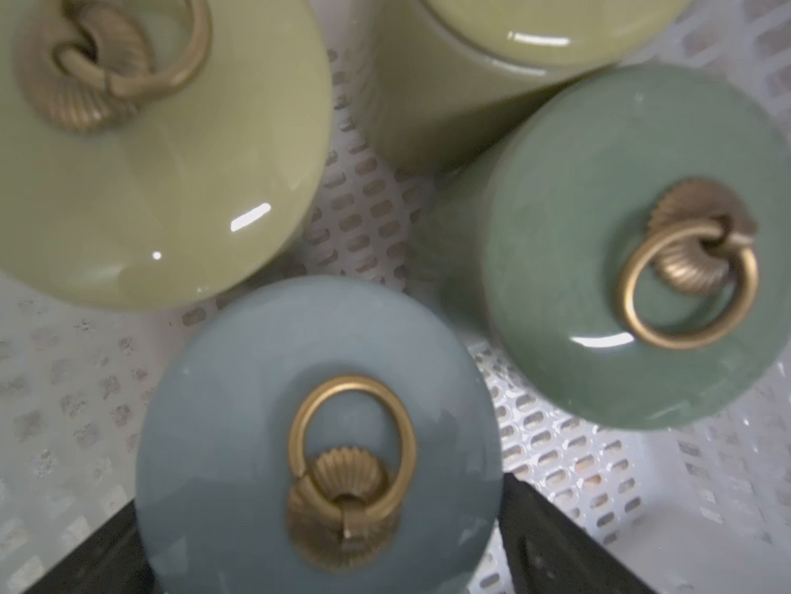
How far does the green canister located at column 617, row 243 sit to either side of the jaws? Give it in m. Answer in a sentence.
The lateral shift required before the jaws line up with the green canister located at column 617, row 243 is 0.059 m to the right.

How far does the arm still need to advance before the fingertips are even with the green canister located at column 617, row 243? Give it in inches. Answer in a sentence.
Looking down the gripper's axis, the fingertips are behind the green canister located at column 617, row 243 by 0.4 in.

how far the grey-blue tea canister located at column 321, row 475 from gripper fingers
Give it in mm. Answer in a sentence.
Right now, the grey-blue tea canister located at column 321, row 475 is 33 mm from the gripper tips.

